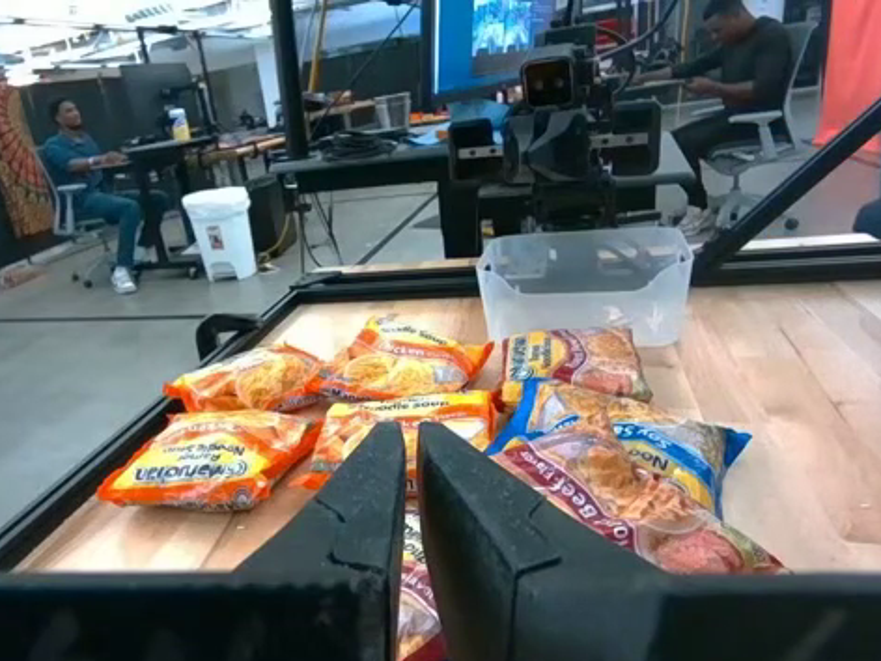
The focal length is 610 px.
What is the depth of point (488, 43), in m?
1.07
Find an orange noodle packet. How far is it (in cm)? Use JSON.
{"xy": [264, 379], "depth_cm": 53.5}
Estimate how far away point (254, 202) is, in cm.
434.5
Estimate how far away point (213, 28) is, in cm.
500.0
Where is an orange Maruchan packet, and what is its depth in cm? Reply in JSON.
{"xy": [209, 465], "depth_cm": 41.9}
